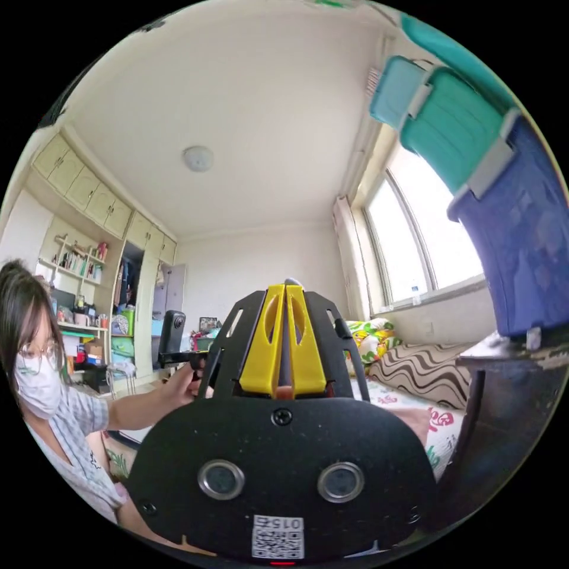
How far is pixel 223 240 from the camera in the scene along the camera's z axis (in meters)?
3.485

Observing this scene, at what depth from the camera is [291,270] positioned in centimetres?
321.7

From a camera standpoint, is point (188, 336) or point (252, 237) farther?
point (252, 237)

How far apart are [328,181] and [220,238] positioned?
8.322ft

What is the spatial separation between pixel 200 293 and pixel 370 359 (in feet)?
10.538

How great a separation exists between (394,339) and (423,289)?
1.930ft

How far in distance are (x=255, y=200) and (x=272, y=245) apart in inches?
39.40

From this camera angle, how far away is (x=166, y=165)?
5.260 ft

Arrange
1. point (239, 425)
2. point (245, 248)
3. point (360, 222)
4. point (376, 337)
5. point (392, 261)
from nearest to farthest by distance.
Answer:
point (239, 425)
point (376, 337)
point (392, 261)
point (360, 222)
point (245, 248)

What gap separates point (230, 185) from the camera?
224.9cm

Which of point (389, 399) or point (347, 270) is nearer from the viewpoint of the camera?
point (389, 399)

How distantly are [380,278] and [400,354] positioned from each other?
4.489ft

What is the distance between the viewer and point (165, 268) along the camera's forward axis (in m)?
3.173

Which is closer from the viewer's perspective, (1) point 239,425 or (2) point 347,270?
(1) point 239,425

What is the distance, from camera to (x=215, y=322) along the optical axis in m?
2.979

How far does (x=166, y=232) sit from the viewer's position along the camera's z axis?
3.011 metres

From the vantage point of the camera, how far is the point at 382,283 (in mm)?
2166

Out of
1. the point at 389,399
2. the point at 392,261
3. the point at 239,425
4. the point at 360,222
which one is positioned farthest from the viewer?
the point at 360,222

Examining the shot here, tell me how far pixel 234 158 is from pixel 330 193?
5.429 feet

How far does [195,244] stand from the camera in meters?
3.503

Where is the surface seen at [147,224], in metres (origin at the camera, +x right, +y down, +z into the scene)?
(-2.664, -1.219, 2.434)

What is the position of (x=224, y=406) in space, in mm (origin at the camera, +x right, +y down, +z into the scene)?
(-20, 40, 46)

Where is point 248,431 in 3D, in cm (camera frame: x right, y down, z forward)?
(-1.1, 4.4, 3.9)
